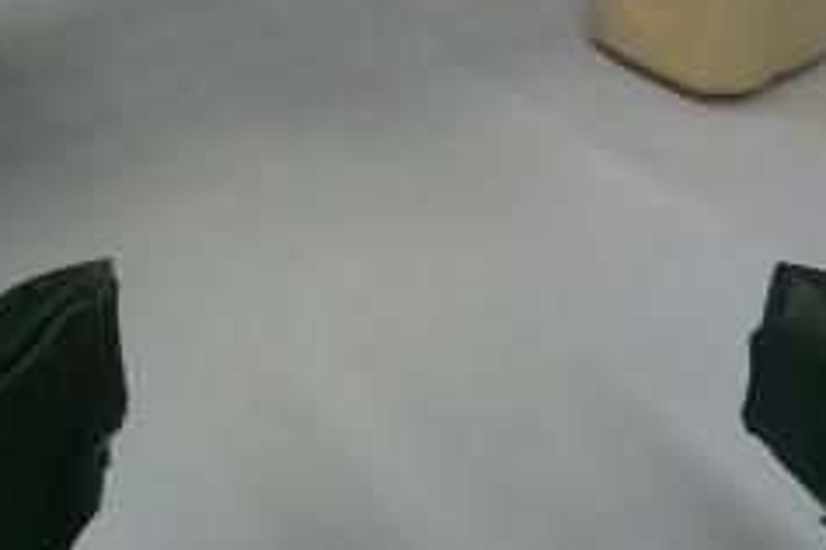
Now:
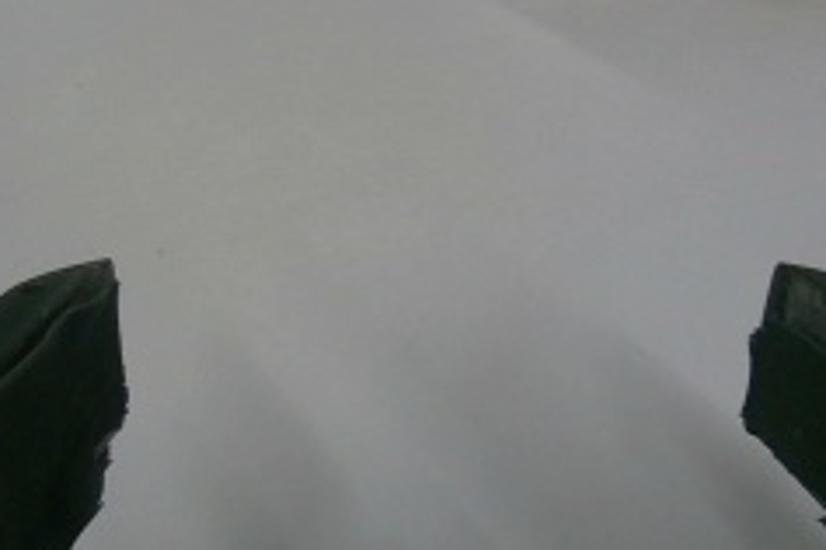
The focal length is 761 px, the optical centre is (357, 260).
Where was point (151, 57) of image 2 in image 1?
[257, 183]
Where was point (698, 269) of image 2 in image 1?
hidden
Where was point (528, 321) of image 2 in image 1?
[625, 463]
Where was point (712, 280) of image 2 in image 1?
hidden
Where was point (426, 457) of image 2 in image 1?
out of view
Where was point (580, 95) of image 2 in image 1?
[662, 229]
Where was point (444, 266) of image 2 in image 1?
[543, 403]
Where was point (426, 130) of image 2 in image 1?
[518, 263]
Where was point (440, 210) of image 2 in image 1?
[536, 346]
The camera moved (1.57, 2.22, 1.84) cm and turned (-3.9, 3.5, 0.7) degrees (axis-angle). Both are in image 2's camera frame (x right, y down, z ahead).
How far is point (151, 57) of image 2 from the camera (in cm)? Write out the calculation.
Match in image 1: (257, 183)
Lens distortion: small
With the camera's turn undone = (257, 183) rotated by (3.9, -3.5, -0.7) degrees = (207, 131)
Shift in y = 131 − 57 = 74 px
Pixels from centre = 131 − 260 = -129 px
Depth = (focal length × move down − pixels from centre × move ahead) / shift = (761 × 2.22 − (-129) × 1.84) / 74 = (1689.42 − (-237.36)) / 74 = 1926.78 / 74 = 26.0 cm
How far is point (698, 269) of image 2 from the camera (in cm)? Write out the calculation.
Match in image 1: hidden, so can't triangulate
Depth by eye ≈ 18.0 cm
